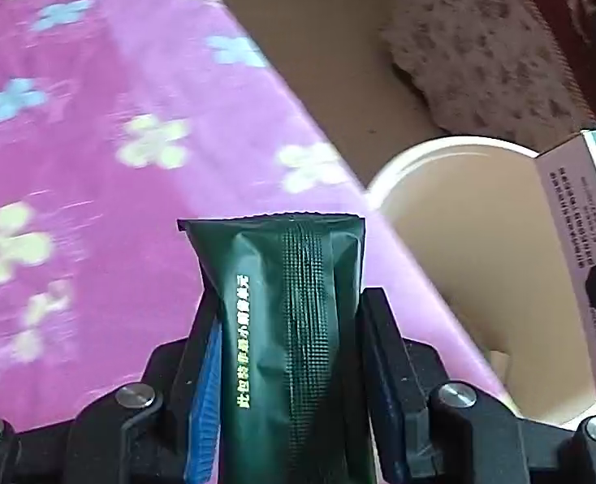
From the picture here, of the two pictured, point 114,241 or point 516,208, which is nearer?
point 114,241

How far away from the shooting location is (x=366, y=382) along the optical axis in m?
0.103

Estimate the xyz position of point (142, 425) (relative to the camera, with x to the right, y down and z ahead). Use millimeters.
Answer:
(-26, 31, 77)

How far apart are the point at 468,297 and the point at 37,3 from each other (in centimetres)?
53.8

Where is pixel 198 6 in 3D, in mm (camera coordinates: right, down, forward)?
(-71, -165, 319)

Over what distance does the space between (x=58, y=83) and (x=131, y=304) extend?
15.0 centimetres

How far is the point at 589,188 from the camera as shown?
152mm

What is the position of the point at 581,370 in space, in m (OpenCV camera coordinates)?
(0.257, 0.125, 0.394)

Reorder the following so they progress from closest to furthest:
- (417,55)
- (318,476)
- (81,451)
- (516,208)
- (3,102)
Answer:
(81,451) → (318,476) → (3,102) → (516,208) → (417,55)

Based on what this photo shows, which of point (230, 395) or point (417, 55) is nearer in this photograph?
point (230, 395)

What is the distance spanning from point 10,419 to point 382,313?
0.494 feet

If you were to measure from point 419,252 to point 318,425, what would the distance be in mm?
447

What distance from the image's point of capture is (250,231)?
0.122m

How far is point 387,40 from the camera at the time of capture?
970 mm

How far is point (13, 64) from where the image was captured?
260 mm

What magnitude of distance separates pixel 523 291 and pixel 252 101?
1.245 ft

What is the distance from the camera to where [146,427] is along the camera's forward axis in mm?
78

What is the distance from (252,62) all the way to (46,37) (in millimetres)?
141

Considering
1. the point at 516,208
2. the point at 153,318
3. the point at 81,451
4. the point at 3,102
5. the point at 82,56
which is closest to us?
the point at 81,451

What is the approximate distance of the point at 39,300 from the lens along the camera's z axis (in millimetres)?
191

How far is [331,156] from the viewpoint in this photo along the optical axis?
0.865ft

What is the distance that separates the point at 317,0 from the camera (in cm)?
113.1

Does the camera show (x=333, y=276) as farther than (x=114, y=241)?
No
